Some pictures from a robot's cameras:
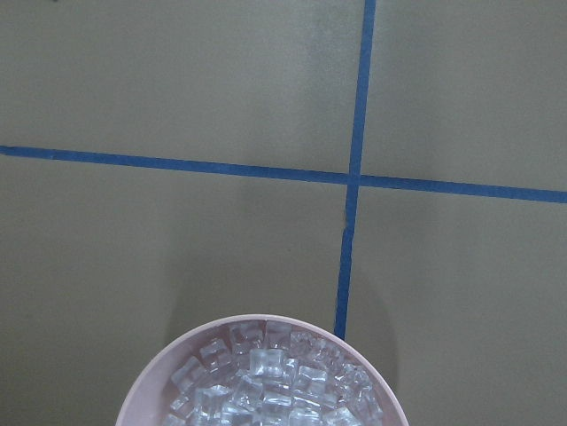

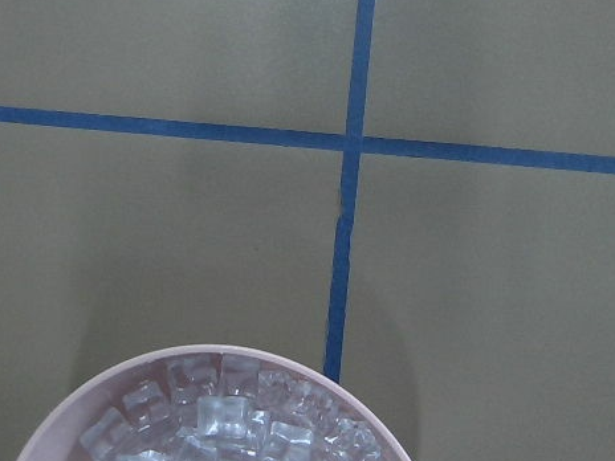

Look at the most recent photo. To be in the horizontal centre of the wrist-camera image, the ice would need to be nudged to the right.
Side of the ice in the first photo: left.
